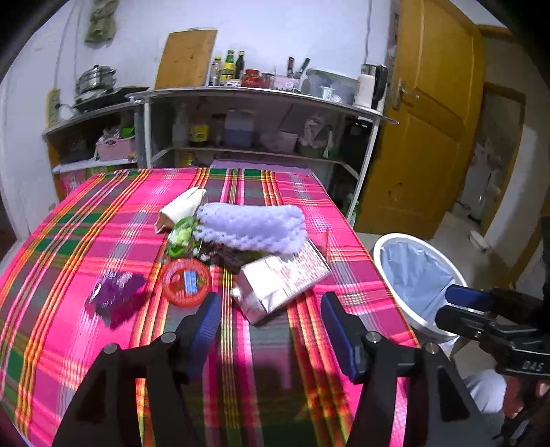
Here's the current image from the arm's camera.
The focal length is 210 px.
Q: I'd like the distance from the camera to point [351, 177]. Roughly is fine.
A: 1.10 metres
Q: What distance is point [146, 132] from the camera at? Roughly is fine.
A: 0.70 metres
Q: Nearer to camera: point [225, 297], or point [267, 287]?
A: Point [267, 287]
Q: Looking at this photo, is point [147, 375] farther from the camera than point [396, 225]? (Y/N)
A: N
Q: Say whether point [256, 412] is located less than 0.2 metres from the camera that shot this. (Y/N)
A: Y
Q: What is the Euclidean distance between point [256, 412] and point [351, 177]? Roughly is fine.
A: 1.19 metres
